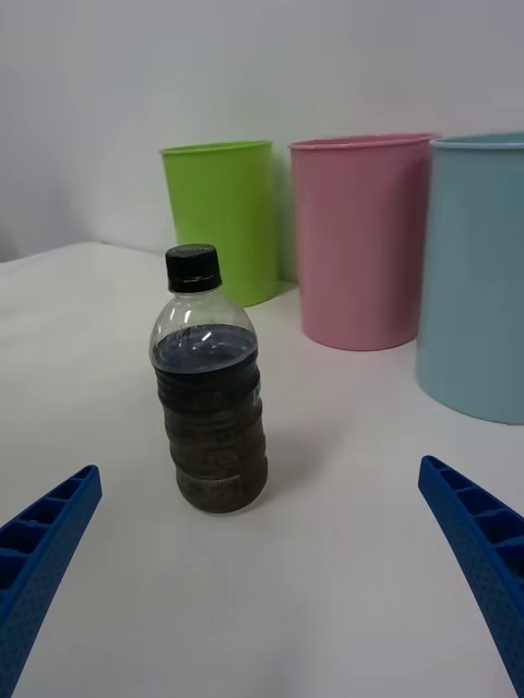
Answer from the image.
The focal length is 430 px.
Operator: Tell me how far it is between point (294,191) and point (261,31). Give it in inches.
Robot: ~11.2 in
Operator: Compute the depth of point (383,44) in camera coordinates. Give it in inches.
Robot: ~19.5 in
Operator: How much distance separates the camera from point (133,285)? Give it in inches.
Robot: ~30.3 in
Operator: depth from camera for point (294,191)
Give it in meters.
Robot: ~0.481 m
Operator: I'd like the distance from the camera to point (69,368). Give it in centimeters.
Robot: ~51.3 cm
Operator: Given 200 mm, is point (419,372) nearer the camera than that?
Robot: no
